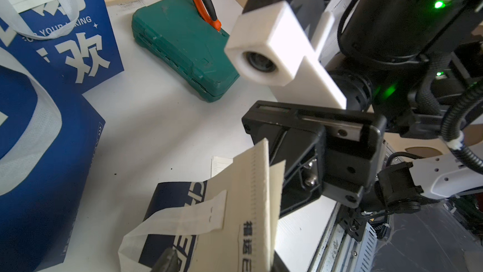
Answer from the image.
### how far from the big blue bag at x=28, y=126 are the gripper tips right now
228 mm

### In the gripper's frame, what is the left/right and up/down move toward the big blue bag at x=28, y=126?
left: 194 mm; up: 26 mm

